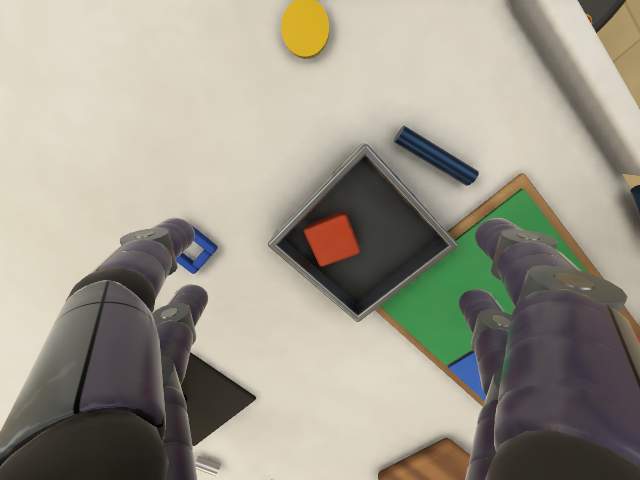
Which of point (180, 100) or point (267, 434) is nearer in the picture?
point (180, 100)

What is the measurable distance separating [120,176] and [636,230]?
523mm

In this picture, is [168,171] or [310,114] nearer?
[310,114]

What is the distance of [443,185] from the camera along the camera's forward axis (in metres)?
0.249

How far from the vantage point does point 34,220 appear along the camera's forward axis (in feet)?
0.933

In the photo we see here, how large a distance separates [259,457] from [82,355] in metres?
0.503

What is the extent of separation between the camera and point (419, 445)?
0.392m

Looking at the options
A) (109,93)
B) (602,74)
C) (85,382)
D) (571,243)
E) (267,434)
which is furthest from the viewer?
(267,434)

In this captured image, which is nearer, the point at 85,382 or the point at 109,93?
the point at 85,382

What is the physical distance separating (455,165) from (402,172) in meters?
0.045

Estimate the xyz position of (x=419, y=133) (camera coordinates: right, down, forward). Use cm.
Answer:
(9.0, -9.7, 23.4)

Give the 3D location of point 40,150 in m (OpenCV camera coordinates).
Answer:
(-0.278, -0.089, 0.256)

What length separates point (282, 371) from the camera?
34.9 cm

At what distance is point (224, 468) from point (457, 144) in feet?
1.943

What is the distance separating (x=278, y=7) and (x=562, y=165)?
284mm

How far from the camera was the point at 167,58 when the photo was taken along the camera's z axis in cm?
22.2

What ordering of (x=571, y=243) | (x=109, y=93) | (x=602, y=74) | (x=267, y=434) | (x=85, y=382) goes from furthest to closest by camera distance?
(x=267, y=434)
(x=571, y=243)
(x=109, y=93)
(x=602, y=74)
(x=85, y=382)

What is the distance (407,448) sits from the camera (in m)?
0.396

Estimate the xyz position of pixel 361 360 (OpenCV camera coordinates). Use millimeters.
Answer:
(54, 157, 335)

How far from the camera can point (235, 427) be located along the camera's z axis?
15.64 inches

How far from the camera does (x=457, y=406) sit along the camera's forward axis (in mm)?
357

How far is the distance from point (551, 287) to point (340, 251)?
19.0 cm

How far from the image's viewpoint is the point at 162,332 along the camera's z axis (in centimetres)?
12.0
